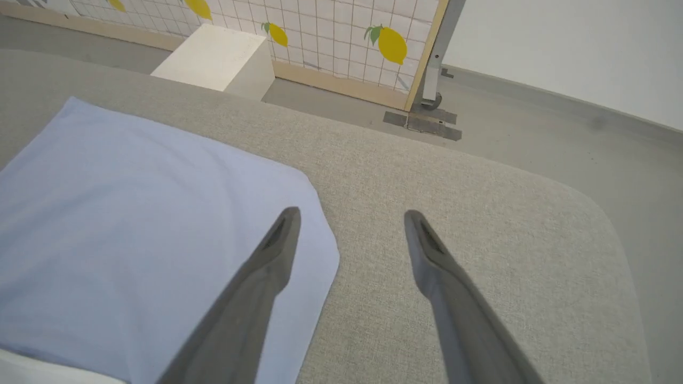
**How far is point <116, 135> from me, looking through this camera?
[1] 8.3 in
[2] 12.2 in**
2

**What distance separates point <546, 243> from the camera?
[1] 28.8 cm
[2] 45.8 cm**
1

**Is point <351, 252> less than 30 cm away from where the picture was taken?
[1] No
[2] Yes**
2

